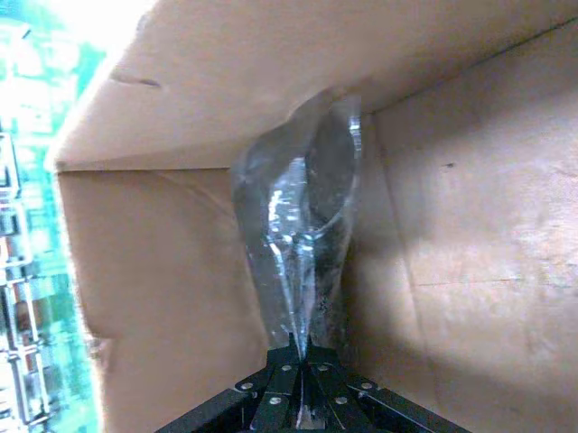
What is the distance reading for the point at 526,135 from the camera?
17.2 cm

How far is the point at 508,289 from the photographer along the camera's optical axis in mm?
186

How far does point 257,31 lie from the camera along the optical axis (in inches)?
4.72

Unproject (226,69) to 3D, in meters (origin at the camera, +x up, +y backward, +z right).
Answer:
(0.058, -0.139, -0.024)

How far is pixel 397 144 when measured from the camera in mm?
217

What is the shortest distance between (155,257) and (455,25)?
0.21 meters

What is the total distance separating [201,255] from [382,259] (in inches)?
5.03

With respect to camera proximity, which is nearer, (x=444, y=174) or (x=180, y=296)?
(x=444, y=174)

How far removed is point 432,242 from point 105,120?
0.19m

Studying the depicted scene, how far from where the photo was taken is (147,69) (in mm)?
128

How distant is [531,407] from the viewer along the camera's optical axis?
185 mm

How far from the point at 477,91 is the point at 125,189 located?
216 mm

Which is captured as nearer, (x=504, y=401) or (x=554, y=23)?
(x=554, y=23)

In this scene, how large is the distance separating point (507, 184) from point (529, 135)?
0.03 metres

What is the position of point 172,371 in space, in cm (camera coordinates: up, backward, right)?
(-10.2, -22.9, -7.4)

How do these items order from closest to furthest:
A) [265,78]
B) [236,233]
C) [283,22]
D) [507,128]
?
[283,22] → [265,78] → [507,128] → [236,233]

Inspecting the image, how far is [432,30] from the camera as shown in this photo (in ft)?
0.47

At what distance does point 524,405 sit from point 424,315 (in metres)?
0.07

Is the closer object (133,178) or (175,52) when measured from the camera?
(175,52)

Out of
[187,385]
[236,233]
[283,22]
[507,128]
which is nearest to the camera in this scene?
[283,22]

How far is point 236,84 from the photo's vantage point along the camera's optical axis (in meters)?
0.15

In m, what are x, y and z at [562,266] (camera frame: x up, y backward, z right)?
(-0.025, -0.168, 0.132)

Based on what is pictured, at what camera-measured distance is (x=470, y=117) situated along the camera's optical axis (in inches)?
7.45
